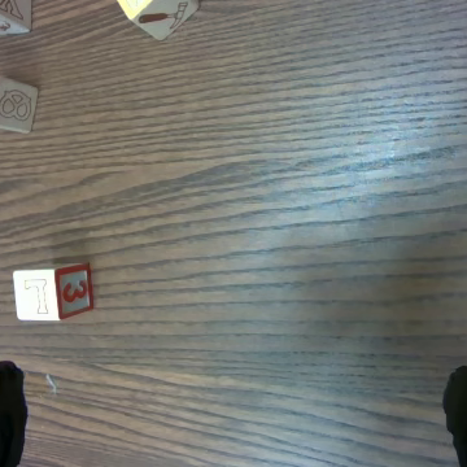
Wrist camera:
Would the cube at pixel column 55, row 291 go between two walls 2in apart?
yes
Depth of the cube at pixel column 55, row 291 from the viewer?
It's about 0.235m away.
